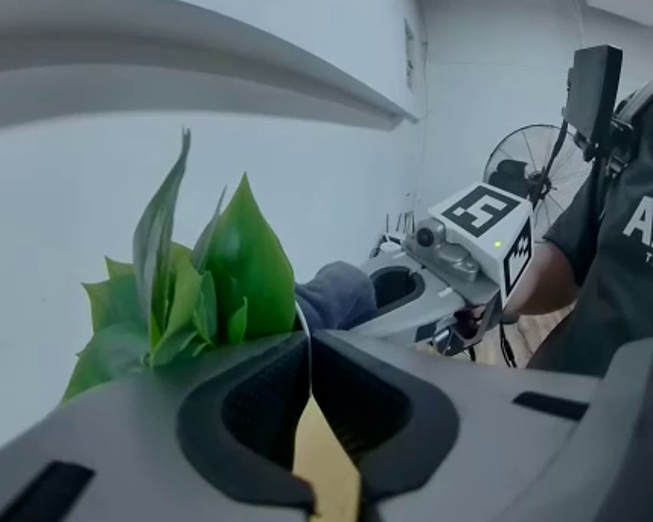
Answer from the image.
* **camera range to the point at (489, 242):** 15.9 centimetres
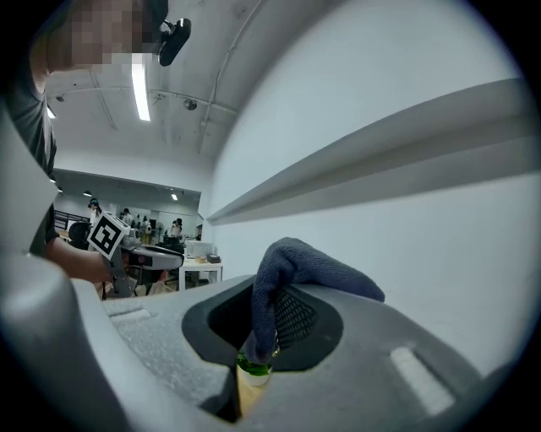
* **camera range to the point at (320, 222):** 51.5 centimetres
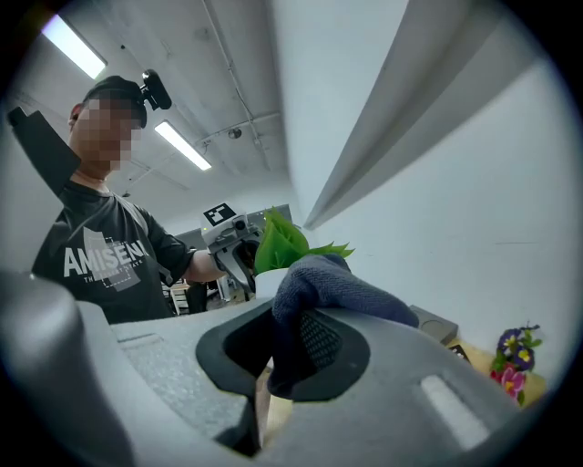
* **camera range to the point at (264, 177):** 313.0 centimetres
